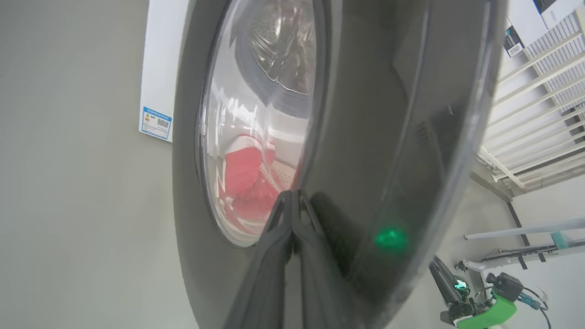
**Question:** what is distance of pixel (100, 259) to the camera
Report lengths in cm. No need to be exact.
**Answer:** 50

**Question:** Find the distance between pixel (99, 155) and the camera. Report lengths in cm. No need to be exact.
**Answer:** 60

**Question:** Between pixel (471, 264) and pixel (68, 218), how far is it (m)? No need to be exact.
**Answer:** 1.80

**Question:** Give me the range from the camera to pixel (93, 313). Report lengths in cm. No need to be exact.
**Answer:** 45

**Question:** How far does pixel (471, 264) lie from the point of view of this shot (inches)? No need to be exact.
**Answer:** 49

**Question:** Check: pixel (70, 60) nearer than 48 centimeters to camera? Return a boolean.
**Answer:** False

